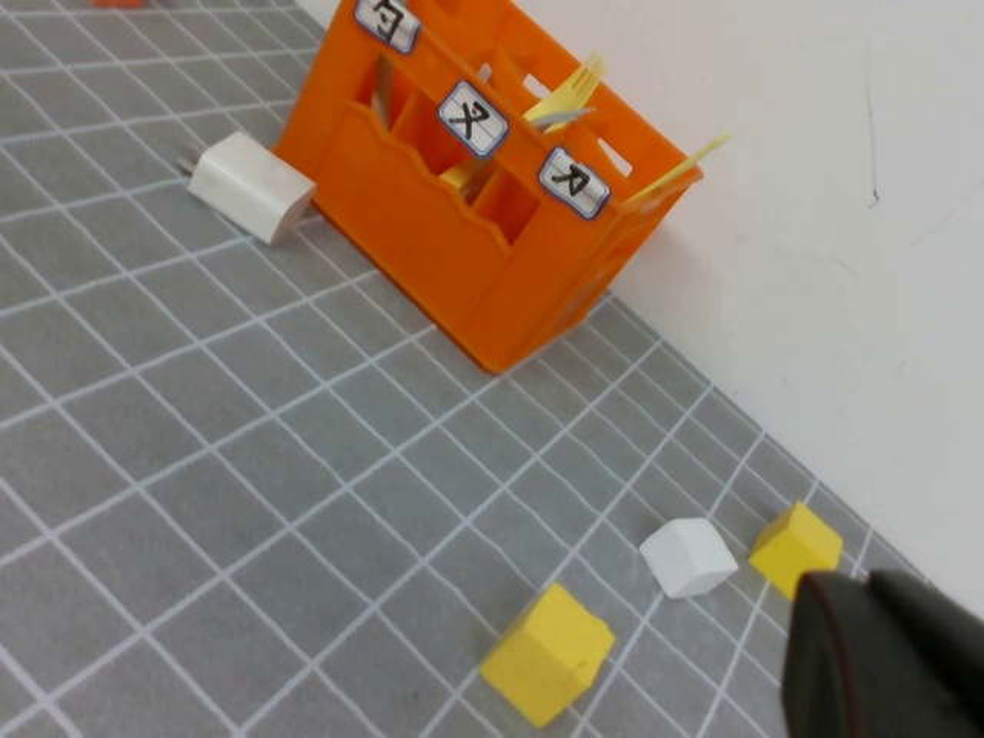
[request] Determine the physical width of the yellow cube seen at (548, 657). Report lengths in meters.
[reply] 0.048 meters
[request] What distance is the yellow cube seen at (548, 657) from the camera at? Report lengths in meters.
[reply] 0.359 meters
